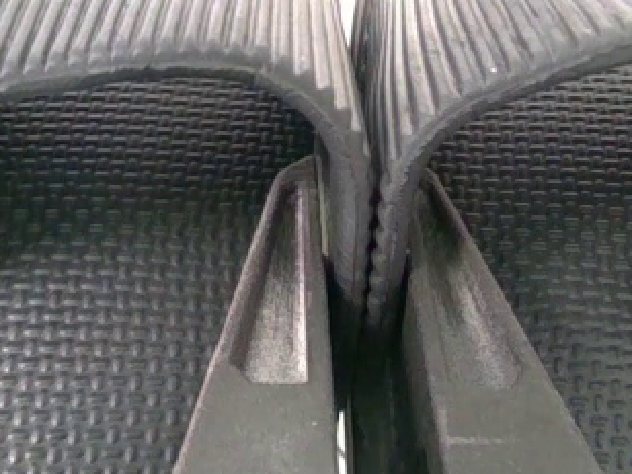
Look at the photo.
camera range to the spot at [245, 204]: 11.8 centimeters
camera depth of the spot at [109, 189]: 11.5 centimeters
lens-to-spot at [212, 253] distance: 11.1 centimeters
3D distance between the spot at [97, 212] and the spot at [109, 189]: 0.4 centimeters
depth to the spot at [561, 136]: 11.7 centimeters
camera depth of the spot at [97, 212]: 11.3 centimeters
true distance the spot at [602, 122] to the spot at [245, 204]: 6.4 centimeters
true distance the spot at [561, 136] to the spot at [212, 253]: 6.3 centimeters
